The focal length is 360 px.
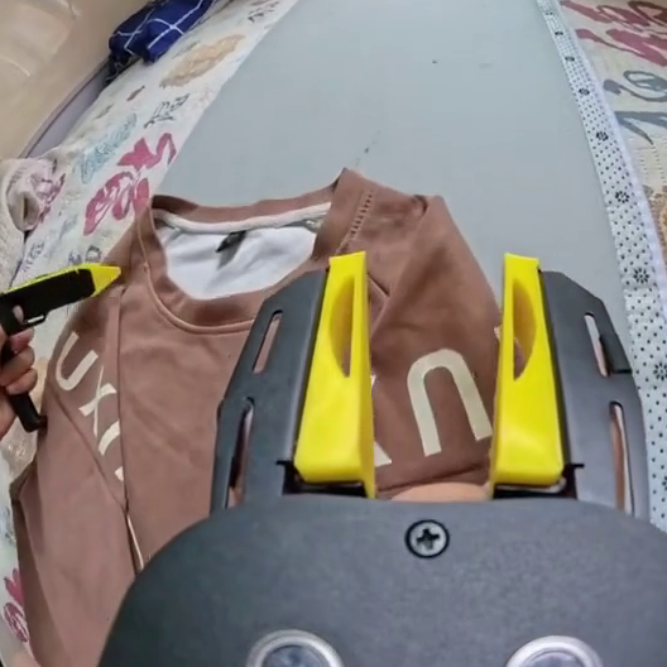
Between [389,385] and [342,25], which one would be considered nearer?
[389,385]

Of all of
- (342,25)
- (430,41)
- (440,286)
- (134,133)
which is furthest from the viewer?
(134,133)

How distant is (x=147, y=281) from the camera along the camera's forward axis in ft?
1.190

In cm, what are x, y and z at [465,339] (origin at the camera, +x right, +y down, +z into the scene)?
(7.3, 0.4, 19.2)

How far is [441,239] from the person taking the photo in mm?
208

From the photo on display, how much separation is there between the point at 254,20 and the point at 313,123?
63.3cm

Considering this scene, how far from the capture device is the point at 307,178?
331 mm

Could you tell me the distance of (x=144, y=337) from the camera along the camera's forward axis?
336 millimetres

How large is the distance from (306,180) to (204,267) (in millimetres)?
130

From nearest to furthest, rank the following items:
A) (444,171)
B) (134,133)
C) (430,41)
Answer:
(444,171), (430,41), (134,133)

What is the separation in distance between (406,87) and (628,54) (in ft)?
0.977

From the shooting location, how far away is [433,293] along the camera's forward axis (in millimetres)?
208

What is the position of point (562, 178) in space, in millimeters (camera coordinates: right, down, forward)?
(183, -123, 229)

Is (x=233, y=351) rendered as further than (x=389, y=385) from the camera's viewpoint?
Yes

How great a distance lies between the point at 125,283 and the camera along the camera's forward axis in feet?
1.256

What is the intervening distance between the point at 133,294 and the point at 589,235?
0.436m

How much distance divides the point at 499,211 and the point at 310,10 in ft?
2.216

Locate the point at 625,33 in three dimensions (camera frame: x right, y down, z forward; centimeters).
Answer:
(37.6, -40.1, 25.4)

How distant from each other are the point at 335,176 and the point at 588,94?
281mm

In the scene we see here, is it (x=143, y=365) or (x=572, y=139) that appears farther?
(x=143, y=365)

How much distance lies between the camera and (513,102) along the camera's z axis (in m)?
0.273

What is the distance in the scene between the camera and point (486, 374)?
181 mm

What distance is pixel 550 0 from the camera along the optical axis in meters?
0.321
